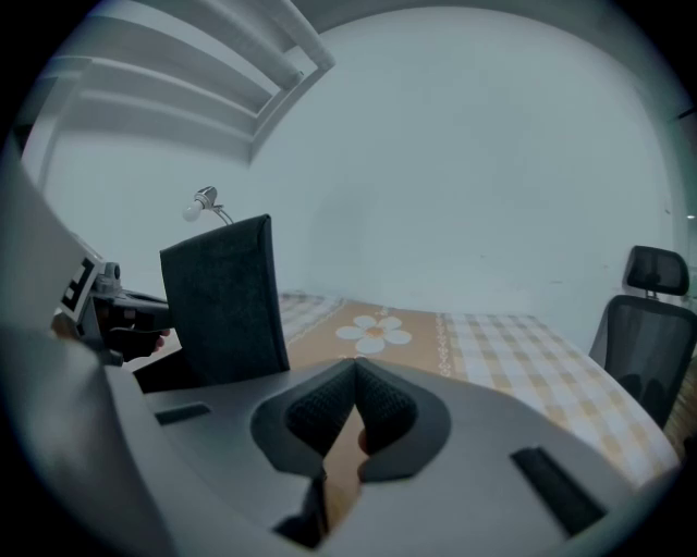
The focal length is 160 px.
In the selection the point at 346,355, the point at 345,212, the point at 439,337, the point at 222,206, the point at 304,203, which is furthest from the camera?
the point at 304,203

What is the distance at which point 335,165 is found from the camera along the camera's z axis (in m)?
0.528

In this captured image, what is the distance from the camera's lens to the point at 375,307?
21.19 inches

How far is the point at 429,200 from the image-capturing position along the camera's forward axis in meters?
0.436

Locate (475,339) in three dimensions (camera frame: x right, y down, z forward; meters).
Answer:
(0.270, 0.140, 0.302)

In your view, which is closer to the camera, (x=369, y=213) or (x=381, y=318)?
(x=381, y=318)

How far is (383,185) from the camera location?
1.574ft

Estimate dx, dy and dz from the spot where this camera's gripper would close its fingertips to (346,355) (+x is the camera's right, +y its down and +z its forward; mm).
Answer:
(-7, 97, 190)

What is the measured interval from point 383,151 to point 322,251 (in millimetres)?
412

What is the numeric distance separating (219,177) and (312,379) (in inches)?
37.87

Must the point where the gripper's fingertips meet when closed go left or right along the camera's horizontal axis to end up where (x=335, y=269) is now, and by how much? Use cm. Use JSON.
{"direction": "left", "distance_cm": 5.9}

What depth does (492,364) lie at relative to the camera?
0.218 metres

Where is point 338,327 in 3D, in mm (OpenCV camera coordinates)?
(-40, 130, 406)

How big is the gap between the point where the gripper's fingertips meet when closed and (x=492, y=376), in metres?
0.269

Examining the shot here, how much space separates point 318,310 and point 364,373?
1.485 feet

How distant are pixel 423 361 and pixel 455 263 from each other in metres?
0.315

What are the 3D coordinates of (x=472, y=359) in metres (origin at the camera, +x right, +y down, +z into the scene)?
(0.218, 0.152, 0.245)

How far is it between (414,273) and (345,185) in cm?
38.0

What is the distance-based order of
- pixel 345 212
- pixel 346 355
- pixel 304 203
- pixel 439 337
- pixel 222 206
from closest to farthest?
pixel 346 355, pixel 439 337, pixel 222 206, pixel 345 212, pixel 304 203

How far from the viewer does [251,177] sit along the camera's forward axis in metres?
0.711

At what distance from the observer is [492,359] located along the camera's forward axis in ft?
0.759

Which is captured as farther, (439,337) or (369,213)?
(369,213)

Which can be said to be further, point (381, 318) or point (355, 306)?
point (355, 306)

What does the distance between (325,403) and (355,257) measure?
506 mm

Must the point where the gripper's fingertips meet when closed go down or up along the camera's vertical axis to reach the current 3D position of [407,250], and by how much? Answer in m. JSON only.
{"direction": "up", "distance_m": 0.135}

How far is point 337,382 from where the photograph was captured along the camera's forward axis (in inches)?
3.17

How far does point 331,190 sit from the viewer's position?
55.1 cm
